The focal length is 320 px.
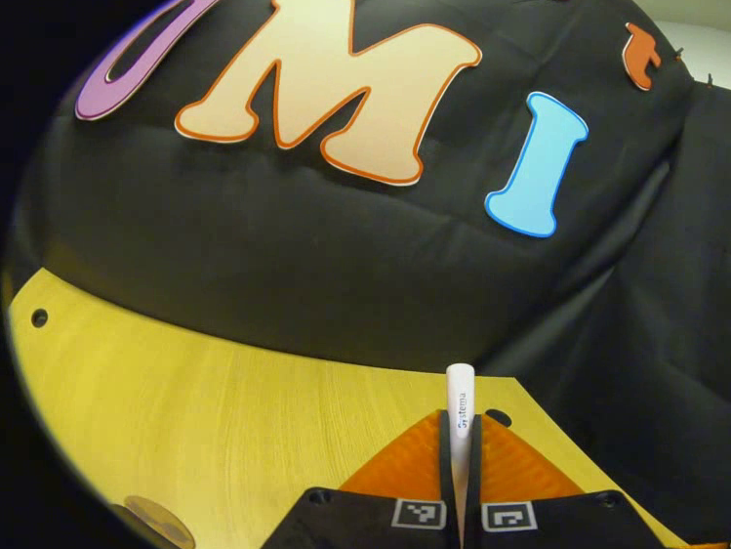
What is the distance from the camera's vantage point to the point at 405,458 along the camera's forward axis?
95 millimetres

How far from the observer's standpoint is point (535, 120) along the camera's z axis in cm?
41.4

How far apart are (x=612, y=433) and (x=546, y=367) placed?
27.0cm

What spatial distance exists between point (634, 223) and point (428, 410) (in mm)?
653

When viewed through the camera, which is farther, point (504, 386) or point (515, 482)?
point (504, 386)

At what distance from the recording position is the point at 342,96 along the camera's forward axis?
0.37 m

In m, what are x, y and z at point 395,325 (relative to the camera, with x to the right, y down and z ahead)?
(0.051, 0.102, 0.544)

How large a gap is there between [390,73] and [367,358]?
540mm

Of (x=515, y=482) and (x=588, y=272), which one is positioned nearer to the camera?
(x=515, y=482)

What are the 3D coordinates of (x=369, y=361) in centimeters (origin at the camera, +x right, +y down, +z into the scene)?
(0.1, 18.7, 57.7)

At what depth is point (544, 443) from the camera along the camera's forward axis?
415 millimetres

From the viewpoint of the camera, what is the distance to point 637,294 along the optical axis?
502mm

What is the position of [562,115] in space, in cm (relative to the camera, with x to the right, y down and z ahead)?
(32.3, -33.7, 41.0)

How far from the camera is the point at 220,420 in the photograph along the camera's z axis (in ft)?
1.12

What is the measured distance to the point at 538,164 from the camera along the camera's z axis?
445 mm

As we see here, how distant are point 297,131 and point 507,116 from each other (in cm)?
32.8

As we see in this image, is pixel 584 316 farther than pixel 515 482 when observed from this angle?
Yes

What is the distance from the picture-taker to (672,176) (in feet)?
1.50

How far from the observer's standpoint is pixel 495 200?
1.524ft

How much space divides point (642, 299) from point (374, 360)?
617 mm

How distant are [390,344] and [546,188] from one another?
0.43m
